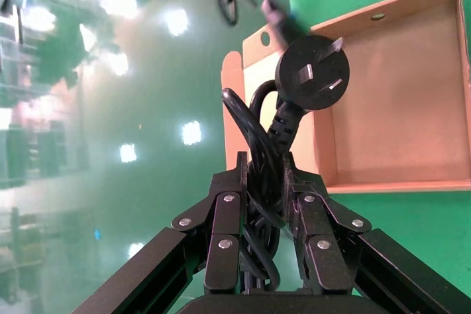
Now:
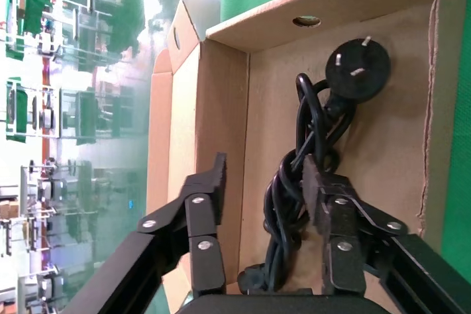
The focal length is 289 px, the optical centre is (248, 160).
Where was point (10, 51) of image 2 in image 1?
out of view
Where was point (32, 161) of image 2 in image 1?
out of view
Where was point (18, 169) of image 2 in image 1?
out of view
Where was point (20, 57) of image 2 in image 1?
out of view
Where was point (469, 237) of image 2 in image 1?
out of view
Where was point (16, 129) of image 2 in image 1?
out of view
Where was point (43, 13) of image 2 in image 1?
out of view
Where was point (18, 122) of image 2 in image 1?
out of view
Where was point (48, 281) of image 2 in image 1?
out of view
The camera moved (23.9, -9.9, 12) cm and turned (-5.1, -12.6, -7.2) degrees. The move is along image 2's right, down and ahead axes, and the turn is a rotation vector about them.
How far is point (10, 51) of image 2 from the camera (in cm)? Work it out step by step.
In image 1: out of view, so can't triangulate
Depth by eye ≈ 437.1 cm
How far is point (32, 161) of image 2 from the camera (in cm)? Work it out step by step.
In image 1: out of view, so can't triangulate
Depth by eye ≈ 489.1 cm
